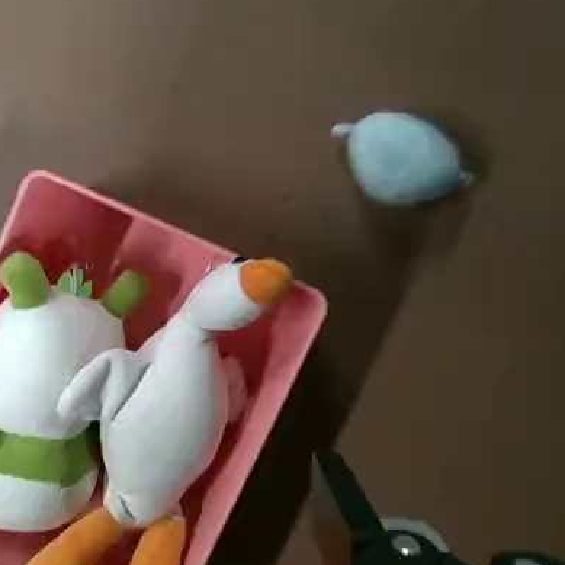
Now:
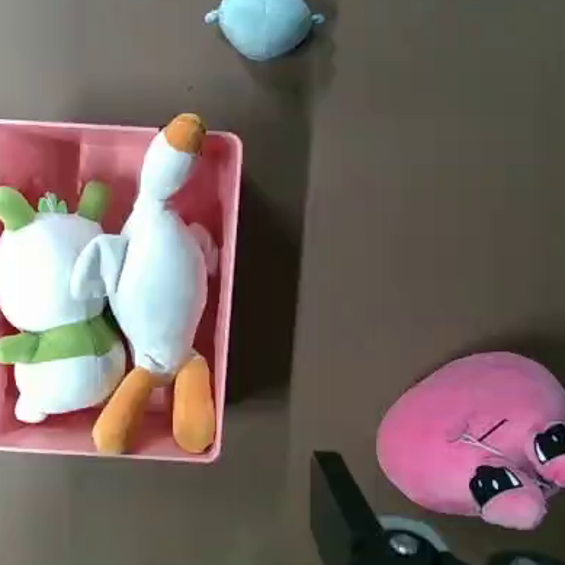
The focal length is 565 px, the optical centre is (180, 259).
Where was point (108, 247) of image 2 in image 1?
[120, 368]
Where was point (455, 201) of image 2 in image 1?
[544, 440]
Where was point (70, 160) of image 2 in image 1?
[115, 229]
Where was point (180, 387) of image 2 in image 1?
[144, 549]
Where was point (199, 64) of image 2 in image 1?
[305, 176]
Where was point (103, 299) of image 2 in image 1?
[93, 421]
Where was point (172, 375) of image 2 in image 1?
[141, 528]
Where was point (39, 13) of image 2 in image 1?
[142, 52]
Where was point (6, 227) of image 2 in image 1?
[10, 299]
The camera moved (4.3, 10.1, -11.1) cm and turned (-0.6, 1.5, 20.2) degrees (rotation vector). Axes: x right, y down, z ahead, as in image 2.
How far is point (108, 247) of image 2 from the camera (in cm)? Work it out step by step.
In image 1: (120, 368)
Lens distortion: small
Without the rotation = (120, 368) rotated by (0.6, -1.5, -20.2) degrees = (146, 379)
Disparity in y = 379 - 247 = 132 px
Pixels from centre = 379 - 259 = 120 px
Depth = (focal length * move down - pixels from centre * move ahead) / disparity = (565 * 10.1 - 120 * (-11.1)) / 132 = (5706.5 - (-1332)) / 132 = 7038.5 / 132 = 53.3 cm
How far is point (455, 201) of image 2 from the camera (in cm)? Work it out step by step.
In image 1: (544, 440)
Lens distortion: small
Without the rotation = (544, 440) rotated by (0.6, -1.5, -20.2) degrees = (561, 299)
Disparity in x = 561 - 455 = 106 px
Pixels from centre = 561 - 180 = 381 px
Depth = (focal length * move right - pixels from centre * move ahead) / disparity = (565 * 4.3 - 381 * (-11.1)) / 106 = (2429.5 - (-4229.1)) / 106 = 6658.6 / 106 = 62.8 cm
